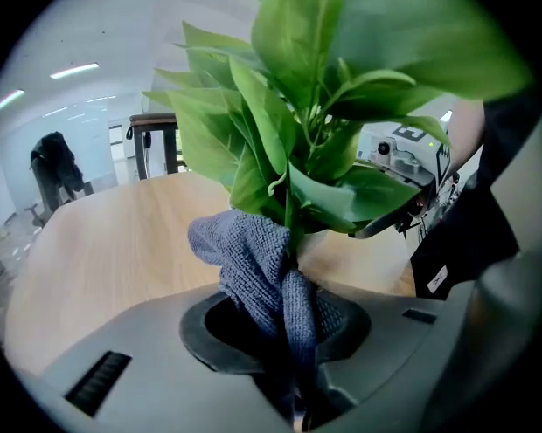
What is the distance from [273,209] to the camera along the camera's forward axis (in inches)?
3.42

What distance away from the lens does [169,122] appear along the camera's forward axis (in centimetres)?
42.2

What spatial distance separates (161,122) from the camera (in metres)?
0.395

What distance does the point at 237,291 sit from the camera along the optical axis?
70mm

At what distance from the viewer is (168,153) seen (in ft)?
1.652

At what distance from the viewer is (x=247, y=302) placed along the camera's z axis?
69 millimetres

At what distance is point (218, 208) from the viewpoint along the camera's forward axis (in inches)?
11.58
